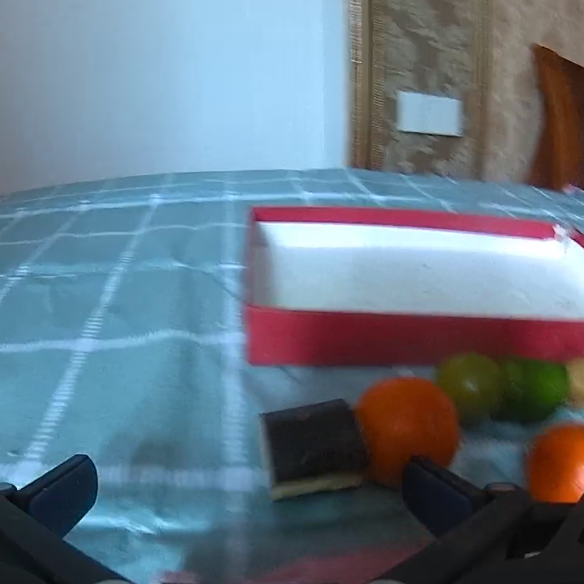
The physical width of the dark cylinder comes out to 1.4 inches.
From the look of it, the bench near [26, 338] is 10.8 inches from the camera.
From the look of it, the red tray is 9.0 inches from the camera.
